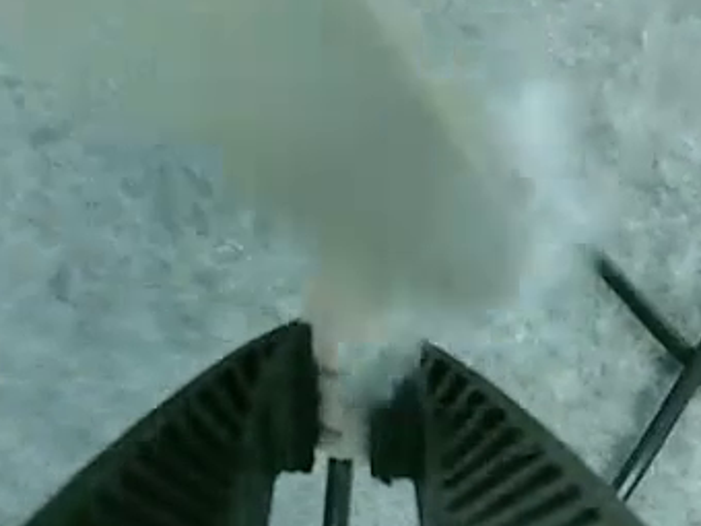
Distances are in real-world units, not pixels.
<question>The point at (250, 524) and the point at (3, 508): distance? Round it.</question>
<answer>Between the point at (250, 524) and the point at (3, 508), the distance is 15 centimeters.</answer>
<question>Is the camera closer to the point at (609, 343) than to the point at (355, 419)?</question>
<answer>no</answer>
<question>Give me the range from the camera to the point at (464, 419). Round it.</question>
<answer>The point at (464, 419) has a depth from the camera of 11 centimeters.</answer>
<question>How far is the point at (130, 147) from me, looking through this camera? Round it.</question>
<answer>The point at (130, 147) lies at roughly 25 centimeters from the camera.</answer>
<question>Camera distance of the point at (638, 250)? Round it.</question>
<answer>The point at (638, 250) is at a depth of 24 centimeters.</answer>
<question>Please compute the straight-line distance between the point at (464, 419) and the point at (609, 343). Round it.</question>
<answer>The direct distance between the point at (464, 419) and the point at (609, 343) works out to 14 centimeters.</answer>
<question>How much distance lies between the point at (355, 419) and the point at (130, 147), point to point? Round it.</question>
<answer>Measured in 3D, the distance from the point at (355, 419) to the point at (130, 147) is 15 centimeters.</answer>
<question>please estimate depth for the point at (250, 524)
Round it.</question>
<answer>Looking through the camera, the point at (250, 524) is about 10 centimeters away.</answer>
